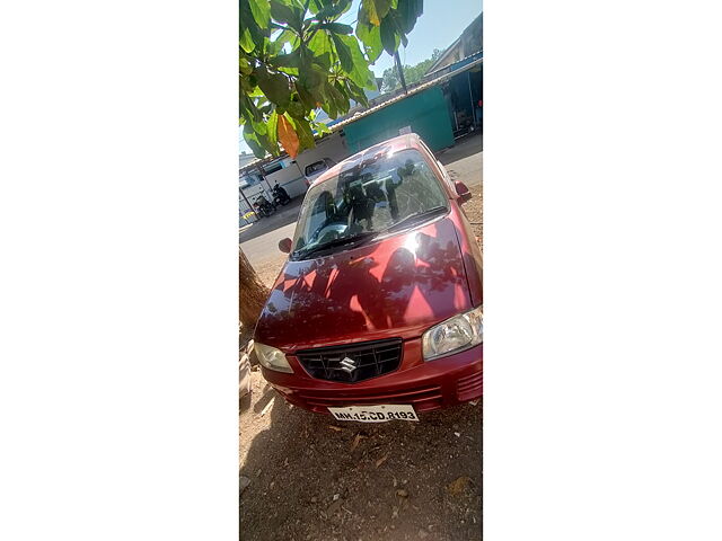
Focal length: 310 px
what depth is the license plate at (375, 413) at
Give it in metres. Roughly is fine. 1.83 m from the camera.
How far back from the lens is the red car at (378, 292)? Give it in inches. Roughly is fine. It's roughly 73 in from the lens.
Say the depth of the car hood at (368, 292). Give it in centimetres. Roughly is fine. I'd estimate 189 cm.
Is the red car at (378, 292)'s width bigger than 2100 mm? no
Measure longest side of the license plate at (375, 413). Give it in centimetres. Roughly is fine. That's around 49 cm.
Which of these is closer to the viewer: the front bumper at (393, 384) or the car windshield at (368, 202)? The front bumper is closer to the camera.
